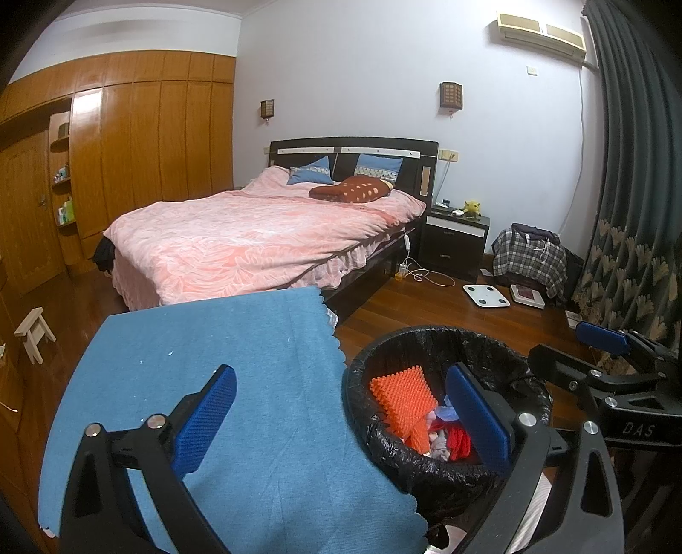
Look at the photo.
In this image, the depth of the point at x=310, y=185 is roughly 2.11 metres.
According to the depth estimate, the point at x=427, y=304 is 1.54 metres from the camera.
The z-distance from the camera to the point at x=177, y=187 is 2.60 metres.
